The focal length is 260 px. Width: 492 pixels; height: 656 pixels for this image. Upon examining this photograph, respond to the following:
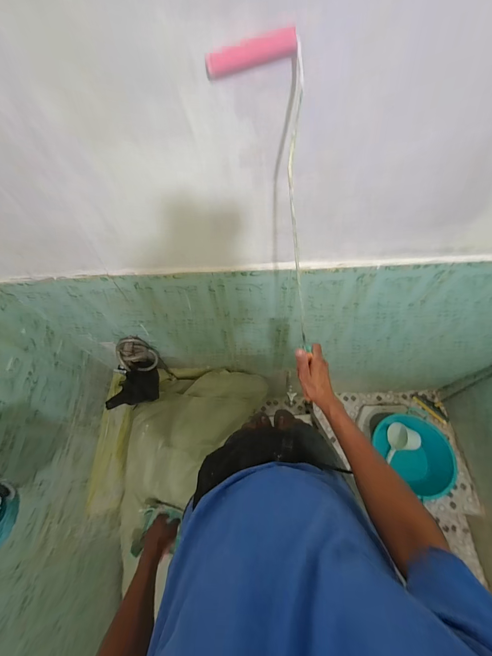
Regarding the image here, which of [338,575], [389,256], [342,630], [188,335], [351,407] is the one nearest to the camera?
[342,630]

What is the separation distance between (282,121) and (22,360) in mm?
938

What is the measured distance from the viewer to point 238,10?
0.970 feet

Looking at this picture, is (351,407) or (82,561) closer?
(82,561)

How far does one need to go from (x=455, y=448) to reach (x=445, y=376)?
0.516 metres

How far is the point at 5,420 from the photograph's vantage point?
746mm

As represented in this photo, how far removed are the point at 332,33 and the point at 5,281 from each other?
0.887 meters

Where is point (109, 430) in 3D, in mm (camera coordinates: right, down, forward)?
(-665, 498, 1273)

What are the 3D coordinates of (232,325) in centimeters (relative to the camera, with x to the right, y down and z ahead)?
(-4.7, -0.8, 90.8)

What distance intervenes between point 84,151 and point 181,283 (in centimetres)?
34.3

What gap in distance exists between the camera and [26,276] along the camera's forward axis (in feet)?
2.301

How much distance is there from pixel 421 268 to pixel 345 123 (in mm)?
423

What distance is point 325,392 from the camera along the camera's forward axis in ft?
1.654

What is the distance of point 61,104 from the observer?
1.230ft

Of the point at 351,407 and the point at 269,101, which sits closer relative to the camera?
the point at 269,101

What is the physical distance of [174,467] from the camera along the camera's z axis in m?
1.301

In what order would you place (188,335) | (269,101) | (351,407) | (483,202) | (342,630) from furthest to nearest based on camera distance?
(351,407) → (188,335) → (483,202) → (269,101) → (342,630)

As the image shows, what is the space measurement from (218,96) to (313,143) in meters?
0.164

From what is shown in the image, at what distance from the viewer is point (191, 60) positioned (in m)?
0.333

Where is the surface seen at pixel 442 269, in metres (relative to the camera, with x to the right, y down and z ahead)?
(0.504, -0.151, 0.672)

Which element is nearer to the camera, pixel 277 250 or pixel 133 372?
pixel 277 250

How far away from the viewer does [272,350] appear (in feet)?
3.672

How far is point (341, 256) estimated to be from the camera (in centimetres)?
63.9
